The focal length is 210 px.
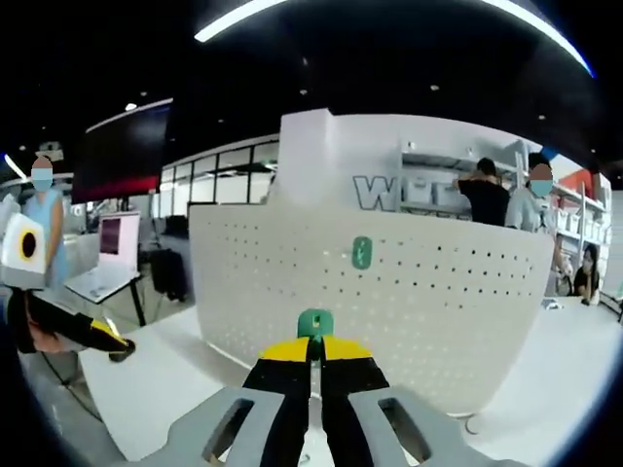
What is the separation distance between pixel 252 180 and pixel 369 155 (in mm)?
2339

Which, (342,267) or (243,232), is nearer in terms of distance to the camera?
(342,267)

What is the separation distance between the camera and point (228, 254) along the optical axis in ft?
1.242

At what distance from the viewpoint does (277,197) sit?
108.90 inches

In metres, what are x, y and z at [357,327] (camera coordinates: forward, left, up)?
(0.291, -0.065, -0.132)

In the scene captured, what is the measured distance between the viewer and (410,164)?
2256 millimetres

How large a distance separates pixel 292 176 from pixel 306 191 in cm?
29.8

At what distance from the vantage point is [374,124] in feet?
8.080

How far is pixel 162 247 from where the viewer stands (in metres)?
2.360

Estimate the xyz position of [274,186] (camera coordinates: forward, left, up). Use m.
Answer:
(2.739, 0.565, 0.756)

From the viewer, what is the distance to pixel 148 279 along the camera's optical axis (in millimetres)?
2224

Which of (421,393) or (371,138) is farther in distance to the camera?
(371,138)

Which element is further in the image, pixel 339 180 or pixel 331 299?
pixel 339 180

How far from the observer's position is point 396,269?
0.853ft

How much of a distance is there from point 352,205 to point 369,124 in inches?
47.87

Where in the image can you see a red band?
[136,185]

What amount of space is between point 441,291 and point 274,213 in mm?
277

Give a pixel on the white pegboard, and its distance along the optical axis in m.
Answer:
(292,292), 0.328 m

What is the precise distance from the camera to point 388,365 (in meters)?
0.277
